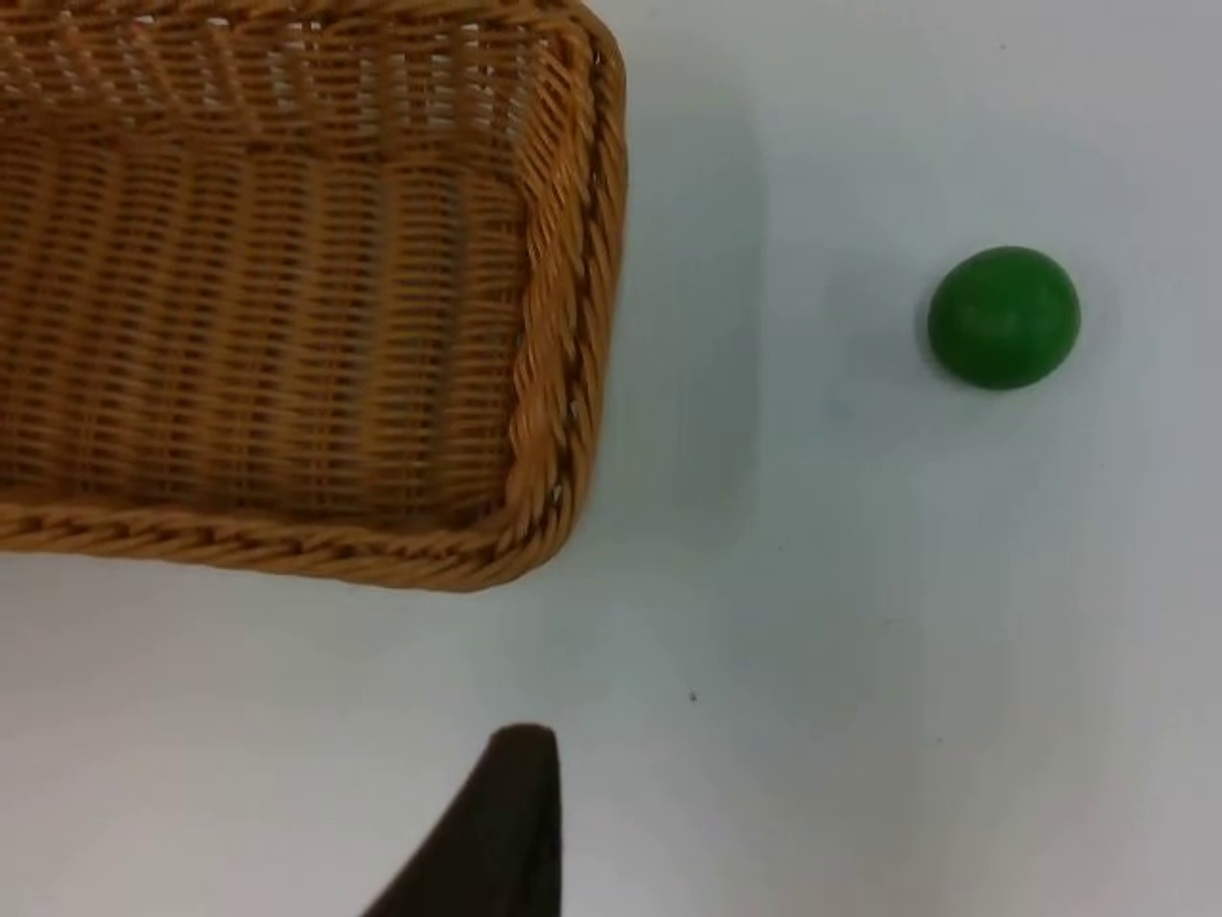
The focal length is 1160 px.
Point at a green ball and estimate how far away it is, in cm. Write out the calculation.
Position in the image: (1007, 318)
Edge pixels: (1004, 247), (1004, 390)
Apparent size = 390 - 247 = 143 px
True size ≈ 4.3 cm
Depth = focal length × true size / apparent size = 1160 × 4.3 / 143 = 34.9 cm
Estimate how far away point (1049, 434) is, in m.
0.371
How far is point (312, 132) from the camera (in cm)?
39.2
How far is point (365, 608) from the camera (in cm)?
36.3
